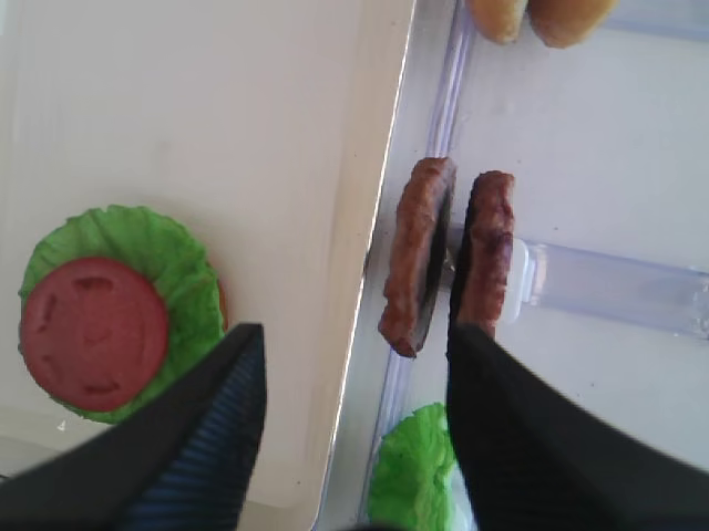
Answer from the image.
(1) The spot at pixel <659, 274> further away than the spot at pixel <571, 417>?
Solution: yes
(2) So how far away from us is the spot at pixel <358, 325> in this picture, in inches?
Solution: 12.0
(3) Which is farther out, the spot at pixel <302, 427> or the spot at pixel <482, 186>?
Solution: spot at pixel <302, 427>
(4) What's the distance to the spot at pixel <367, 434> from the camera position, in inches?
Solution: 12.1
(5) If I drew a straight line from the spot at pixel <302, 427> to the spot at pixel <358, 325>, how long would it be, in inches?
Solution: 2.7
(6) What's the z-distance of the spot at pixel <205, 403> from the camera, in inches?
Solution: 3.3
